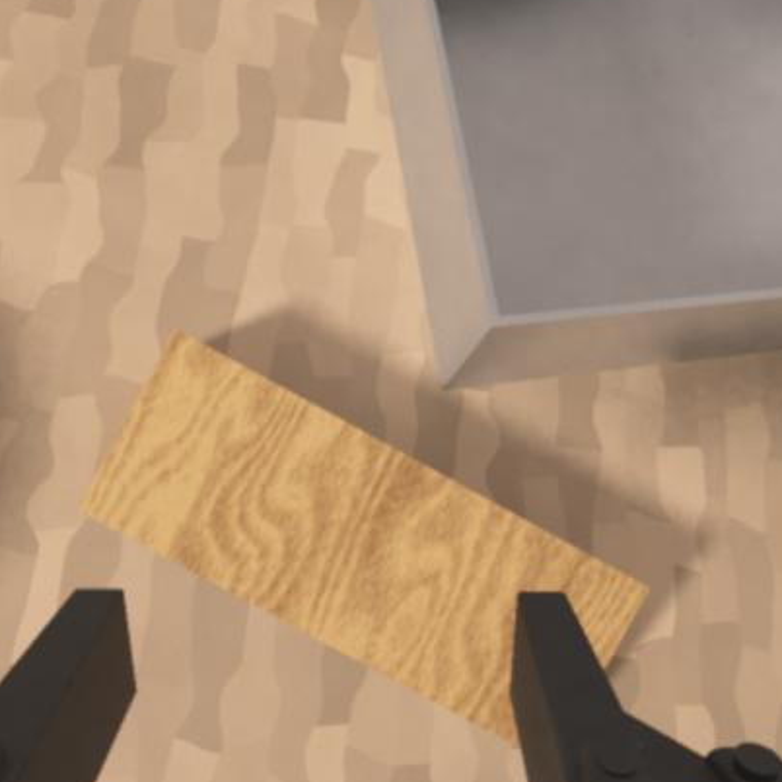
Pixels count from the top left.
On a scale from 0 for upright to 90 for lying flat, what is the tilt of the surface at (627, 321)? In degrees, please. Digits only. 1
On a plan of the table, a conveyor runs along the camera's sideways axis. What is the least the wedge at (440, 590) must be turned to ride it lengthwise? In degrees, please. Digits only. 28
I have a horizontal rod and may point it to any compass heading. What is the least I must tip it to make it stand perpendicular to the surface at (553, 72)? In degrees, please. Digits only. 90
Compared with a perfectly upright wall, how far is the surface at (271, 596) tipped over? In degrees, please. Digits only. 71
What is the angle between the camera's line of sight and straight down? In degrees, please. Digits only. 18
